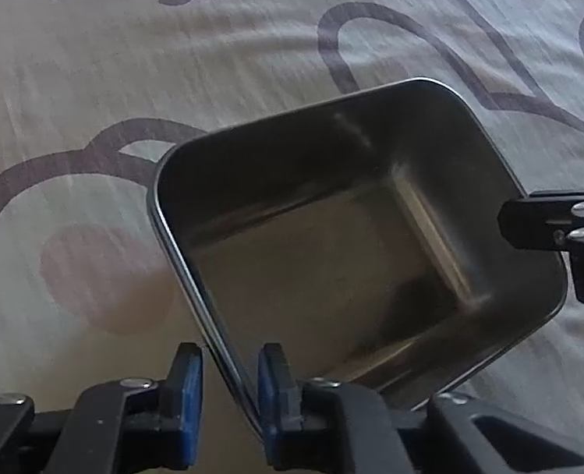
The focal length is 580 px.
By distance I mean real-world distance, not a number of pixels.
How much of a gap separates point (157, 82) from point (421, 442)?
0.206 m

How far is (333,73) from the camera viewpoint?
279 mm

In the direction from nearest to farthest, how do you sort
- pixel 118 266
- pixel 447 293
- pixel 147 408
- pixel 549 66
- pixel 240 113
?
pixel 147 408 < pixel 118 266 < pixel 447 293 < pixel 240 113 < pixel 549 66

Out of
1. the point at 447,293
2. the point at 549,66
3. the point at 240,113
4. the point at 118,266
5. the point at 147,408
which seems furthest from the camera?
the point at 549,66

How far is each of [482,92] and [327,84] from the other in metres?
0.095

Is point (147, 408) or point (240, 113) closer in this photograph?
point (147, 408)

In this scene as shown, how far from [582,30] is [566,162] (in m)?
0.142

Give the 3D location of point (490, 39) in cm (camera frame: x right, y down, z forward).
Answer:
(12.6, -12.1, 33.3)

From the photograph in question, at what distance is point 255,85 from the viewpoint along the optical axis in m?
0.264

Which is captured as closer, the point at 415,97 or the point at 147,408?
the point at 147,408

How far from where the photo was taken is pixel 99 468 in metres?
0.070

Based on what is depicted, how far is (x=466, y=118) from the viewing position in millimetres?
213

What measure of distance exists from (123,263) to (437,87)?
0.137 meters

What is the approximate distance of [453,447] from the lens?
0.266 feet

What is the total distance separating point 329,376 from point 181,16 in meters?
0.185

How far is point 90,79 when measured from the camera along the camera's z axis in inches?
9.47

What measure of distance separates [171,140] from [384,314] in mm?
112

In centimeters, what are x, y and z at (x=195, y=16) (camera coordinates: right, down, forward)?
(-4.7, -11.0, 27.3)

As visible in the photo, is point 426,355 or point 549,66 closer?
point 426,355

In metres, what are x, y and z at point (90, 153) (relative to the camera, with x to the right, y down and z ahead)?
(-0.082, -0.034, 0.225)

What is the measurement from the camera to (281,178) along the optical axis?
0.708ft

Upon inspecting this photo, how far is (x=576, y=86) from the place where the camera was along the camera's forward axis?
0.341 m

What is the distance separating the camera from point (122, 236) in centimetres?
21.5
